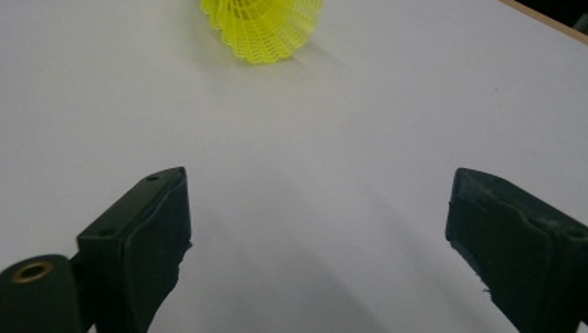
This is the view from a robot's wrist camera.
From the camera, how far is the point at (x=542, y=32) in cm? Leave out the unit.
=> 32.1
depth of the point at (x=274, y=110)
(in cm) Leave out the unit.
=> 18.1
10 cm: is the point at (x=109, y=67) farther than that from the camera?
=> Yes.
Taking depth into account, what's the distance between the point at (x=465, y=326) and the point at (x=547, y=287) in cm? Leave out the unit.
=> 7.1
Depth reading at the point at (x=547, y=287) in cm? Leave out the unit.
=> 6.5
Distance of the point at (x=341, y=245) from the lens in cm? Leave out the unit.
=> 13.7
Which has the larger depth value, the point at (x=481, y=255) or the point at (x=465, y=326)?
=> point at (x=465, y=326)
